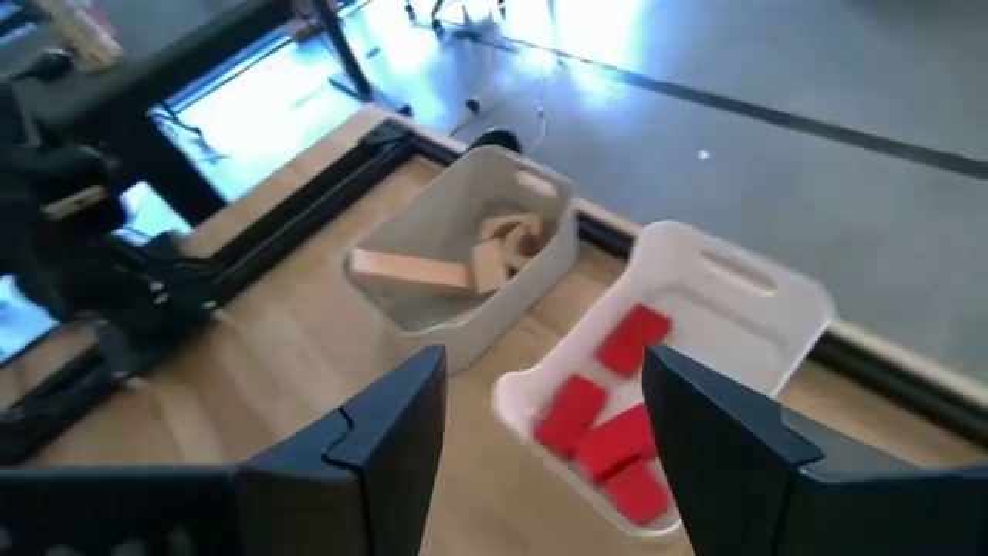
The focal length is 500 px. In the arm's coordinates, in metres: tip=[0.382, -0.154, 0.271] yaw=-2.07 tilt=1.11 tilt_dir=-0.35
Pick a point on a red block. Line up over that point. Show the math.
Red block: at (581, 396)
Going straight down, the gripper lands: below the picture
Error right in the picture ≈ -0.026 m
Error up in the picture ≈ 0.131 m
Picture right, in the arm's axes = (cos(yaw), sin(yaw)) = (cos(-2.07), sin(-2.07)) = (-0.479, -0.878)
Picture up, in the arm's axes = (-sin(yaw), cos(yaw)) = (0.878, -0.479)
Move = error right × picture right + error up × picture up = -0.026 × (-0.479, -0.878) + 0.131 × (0.878, -0.479) = (0.127, -0.040) m
Goal = tip + move = (0.382, -0.154) + (0.127, -0.040) = (0.509, -0.194) m
Distance to move = √(0.127² + (-0.040)²) = 0.133 m
Already lined up (within 0.02 m)? 0.133 ≥ 0.02, so no
